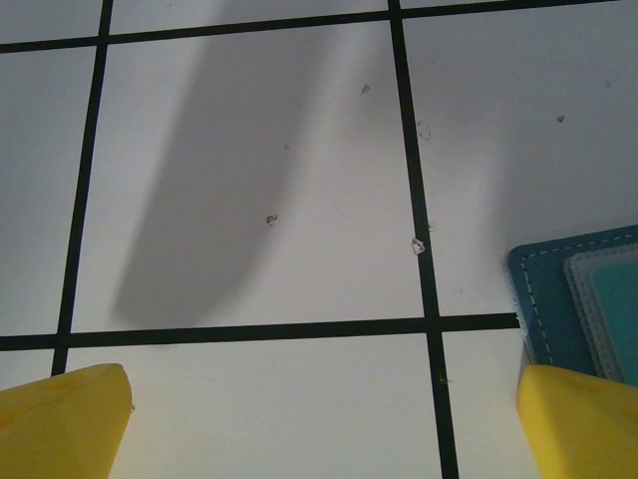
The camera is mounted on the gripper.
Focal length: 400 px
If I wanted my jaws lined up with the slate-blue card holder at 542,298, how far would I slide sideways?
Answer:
Best guess: 5.6 centimeters to the right.
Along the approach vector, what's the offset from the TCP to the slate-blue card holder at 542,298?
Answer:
About 1.4 centimeters along the axis.
